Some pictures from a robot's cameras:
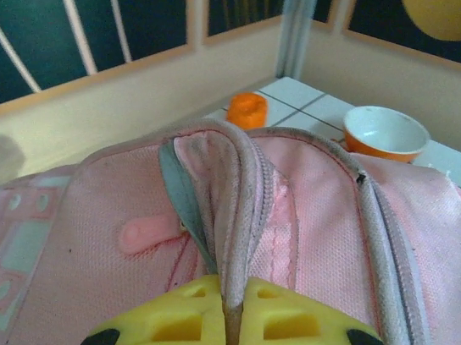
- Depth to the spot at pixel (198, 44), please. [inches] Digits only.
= 21.2
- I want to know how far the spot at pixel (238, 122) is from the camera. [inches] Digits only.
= 19.7
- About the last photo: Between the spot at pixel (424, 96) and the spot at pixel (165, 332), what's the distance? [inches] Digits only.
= 25.8
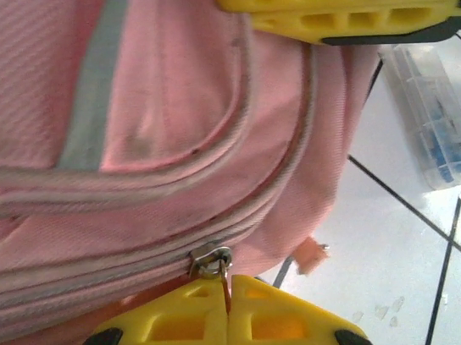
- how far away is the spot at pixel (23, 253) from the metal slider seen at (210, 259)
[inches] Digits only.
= 1.9
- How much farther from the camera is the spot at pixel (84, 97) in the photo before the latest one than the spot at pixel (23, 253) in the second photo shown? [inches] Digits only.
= 14.0
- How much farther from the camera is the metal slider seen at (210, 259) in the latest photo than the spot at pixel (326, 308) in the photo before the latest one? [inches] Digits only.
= 0.9
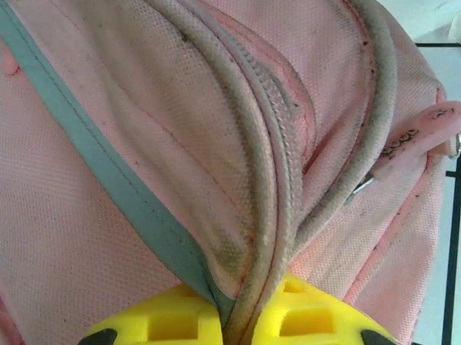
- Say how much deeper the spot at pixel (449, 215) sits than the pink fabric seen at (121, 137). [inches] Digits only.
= 4.0
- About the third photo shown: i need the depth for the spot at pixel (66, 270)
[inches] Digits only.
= 4.3
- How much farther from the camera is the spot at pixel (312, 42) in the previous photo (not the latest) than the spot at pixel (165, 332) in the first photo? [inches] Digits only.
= 1.6
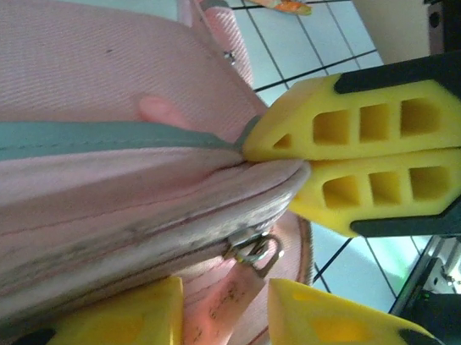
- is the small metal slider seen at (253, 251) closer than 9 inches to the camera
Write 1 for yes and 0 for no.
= 1
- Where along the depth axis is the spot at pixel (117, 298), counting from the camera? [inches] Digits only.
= 3.0
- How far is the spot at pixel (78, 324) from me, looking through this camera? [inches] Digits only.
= 2.6
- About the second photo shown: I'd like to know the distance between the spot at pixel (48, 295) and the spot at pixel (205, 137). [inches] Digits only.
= 2.2
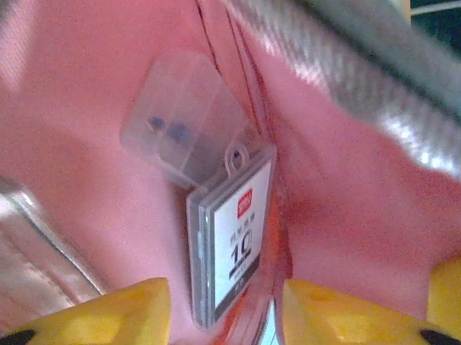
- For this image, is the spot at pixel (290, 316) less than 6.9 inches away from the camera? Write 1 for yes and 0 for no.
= 1
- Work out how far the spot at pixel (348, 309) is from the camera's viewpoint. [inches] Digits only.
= 2.9
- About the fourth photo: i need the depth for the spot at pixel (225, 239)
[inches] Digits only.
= 3.5
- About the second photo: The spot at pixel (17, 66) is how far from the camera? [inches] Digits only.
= 2.7
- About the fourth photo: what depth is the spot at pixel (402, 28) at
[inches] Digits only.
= 23.9
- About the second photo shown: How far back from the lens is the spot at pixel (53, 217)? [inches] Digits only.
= 3.0
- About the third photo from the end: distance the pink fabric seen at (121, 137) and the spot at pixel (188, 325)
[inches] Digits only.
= 2.0
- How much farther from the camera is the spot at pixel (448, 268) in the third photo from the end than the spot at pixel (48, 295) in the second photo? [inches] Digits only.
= 4.2
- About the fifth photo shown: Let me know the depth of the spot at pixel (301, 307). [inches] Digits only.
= 2.9
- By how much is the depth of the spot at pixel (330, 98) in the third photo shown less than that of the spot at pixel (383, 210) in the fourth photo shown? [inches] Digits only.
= 0.9
